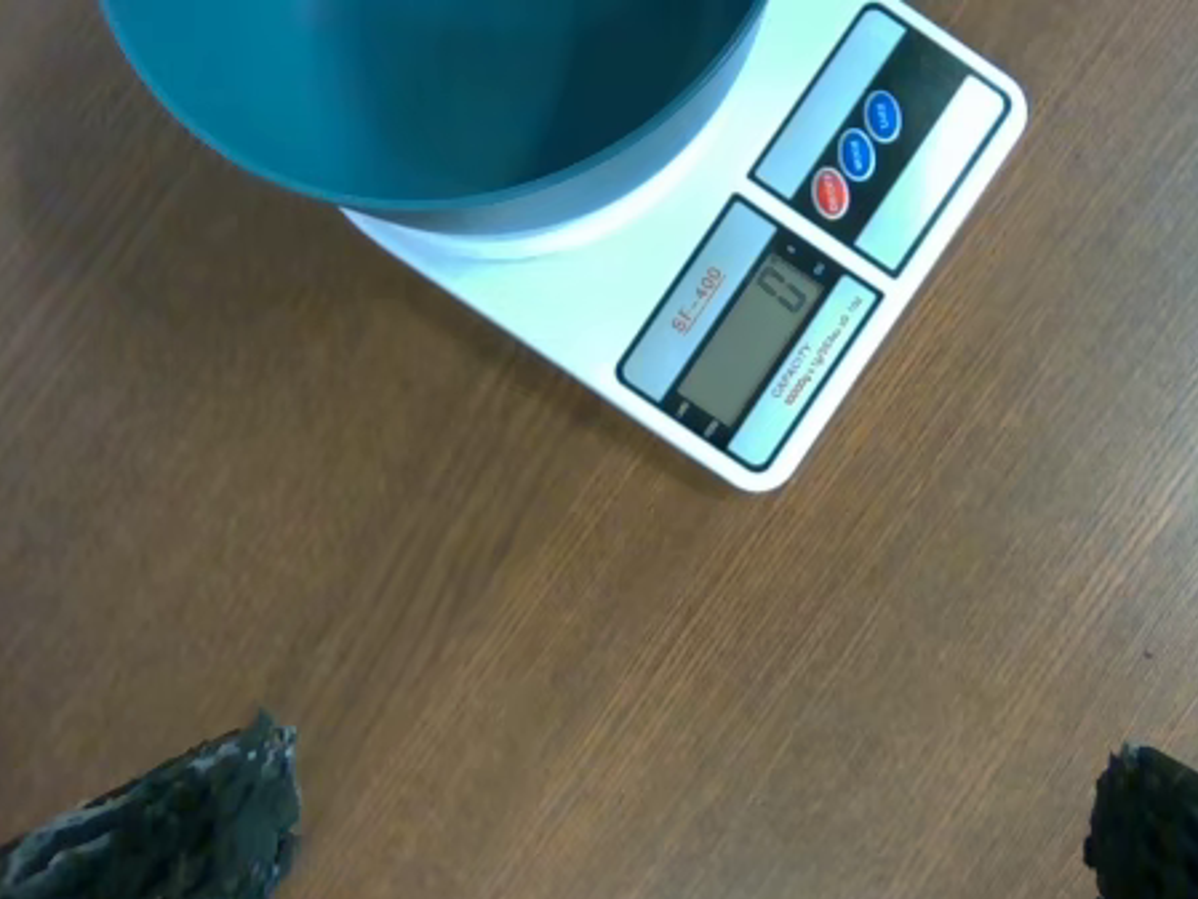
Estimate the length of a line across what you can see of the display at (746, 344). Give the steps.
True span: about 5.1 cm
Edge pixels: (704, 409), (796, 271)
Span in the image = sqrt((796 - 704)^2 + (409 - 271)^2) = 166 px
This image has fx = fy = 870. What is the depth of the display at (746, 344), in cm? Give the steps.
Distance = focal length * true span / span in the image = 870 * 5.1 / 166 = 26.7 cm
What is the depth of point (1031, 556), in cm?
27.3
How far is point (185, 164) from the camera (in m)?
0.305
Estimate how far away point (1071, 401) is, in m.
0.275
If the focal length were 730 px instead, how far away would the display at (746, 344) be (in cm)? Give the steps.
Distance = focal length * true span / span in the image = 730 * 5.1 / 166 = 22.4 cm
